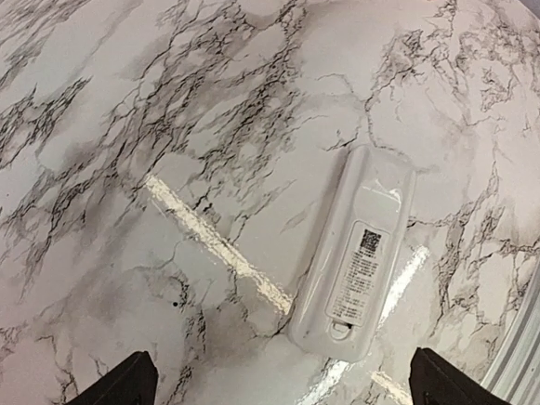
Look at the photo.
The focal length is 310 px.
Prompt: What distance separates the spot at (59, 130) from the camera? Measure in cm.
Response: About 19.7 cm.

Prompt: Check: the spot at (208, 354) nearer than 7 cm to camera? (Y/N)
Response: N.

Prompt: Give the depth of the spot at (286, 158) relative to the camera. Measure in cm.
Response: About 20.4 cm.

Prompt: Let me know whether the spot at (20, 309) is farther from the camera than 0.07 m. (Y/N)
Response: Y.

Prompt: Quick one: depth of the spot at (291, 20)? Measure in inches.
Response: About 9.5 in.

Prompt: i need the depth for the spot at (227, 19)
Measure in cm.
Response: About 23.6 cm.

